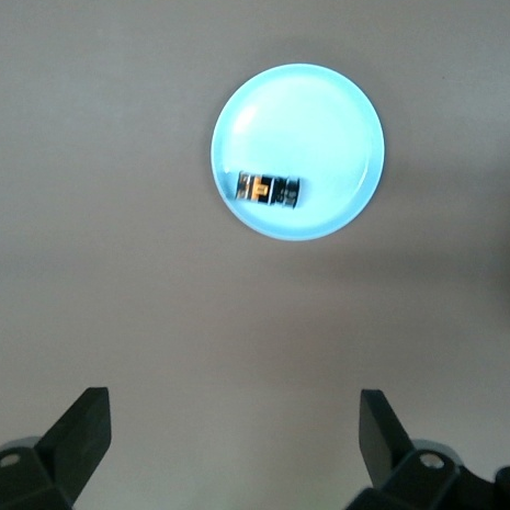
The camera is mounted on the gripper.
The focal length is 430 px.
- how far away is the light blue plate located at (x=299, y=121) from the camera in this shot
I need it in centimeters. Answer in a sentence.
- The z-distance from the camera to the light blue plate located at (x=299, y=121) is 46 cm.
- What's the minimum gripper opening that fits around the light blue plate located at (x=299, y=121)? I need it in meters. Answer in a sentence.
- Side to side, the width of the light blue plate located at (x=299, y=121) is about 0.18 m.
